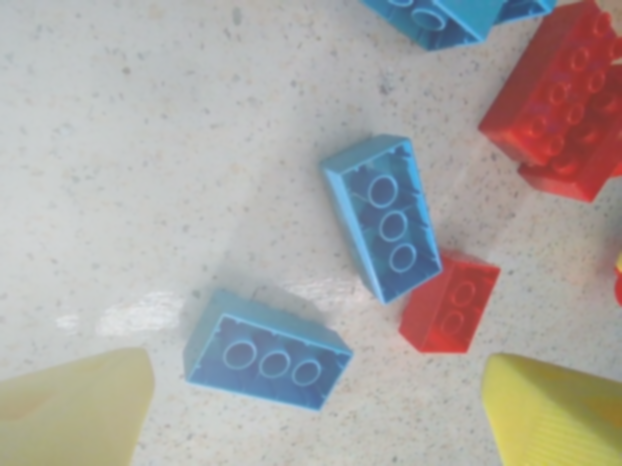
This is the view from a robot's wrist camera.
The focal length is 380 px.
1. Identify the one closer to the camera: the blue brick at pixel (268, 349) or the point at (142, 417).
The point at (142, 417)
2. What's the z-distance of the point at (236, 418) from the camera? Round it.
7 in
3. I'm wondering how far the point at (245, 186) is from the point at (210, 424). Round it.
5 in
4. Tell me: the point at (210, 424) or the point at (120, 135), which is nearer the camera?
The point at (120, 135)
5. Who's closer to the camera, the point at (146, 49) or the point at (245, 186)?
The point at (146, 49)
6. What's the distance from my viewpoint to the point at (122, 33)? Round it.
5 in
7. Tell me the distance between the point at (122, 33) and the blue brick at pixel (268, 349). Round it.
5 in
